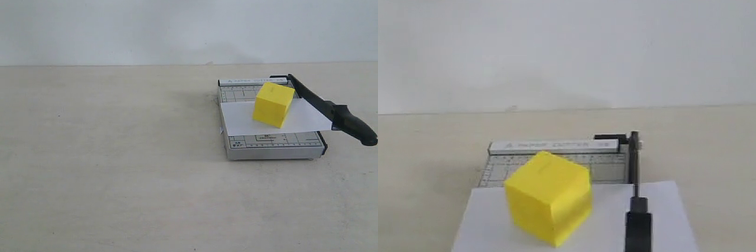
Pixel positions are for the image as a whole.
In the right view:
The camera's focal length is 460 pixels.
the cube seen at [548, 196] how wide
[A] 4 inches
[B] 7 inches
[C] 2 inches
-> [A] 4 inches
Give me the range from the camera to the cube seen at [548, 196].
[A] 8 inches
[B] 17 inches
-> [B] 17 inches
